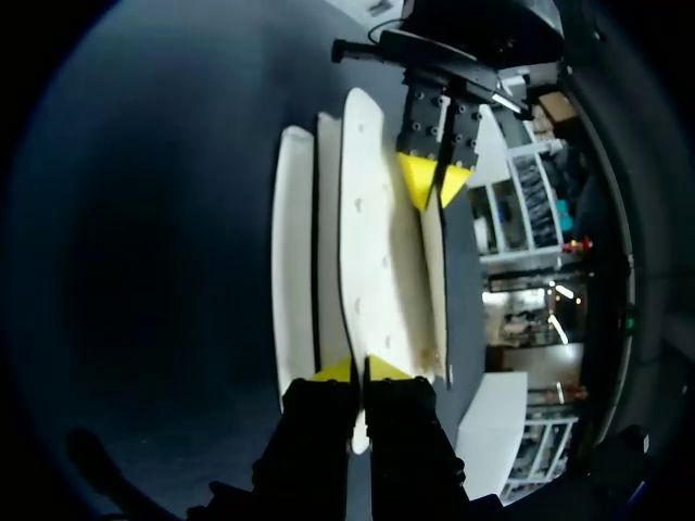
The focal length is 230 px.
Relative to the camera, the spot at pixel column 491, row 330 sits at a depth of 138 in.
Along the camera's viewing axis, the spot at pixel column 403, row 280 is 6 in out.
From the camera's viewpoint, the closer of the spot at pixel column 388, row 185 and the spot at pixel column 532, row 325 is the spot at pixel column 388, row 185.
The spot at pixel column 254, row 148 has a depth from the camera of 5 in.
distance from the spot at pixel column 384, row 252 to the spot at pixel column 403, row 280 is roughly 1 in
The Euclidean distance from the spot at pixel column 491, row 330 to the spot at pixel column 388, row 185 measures 166 in.
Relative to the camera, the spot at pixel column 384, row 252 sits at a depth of 5 in.
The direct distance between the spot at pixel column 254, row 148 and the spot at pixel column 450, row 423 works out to 19 in.
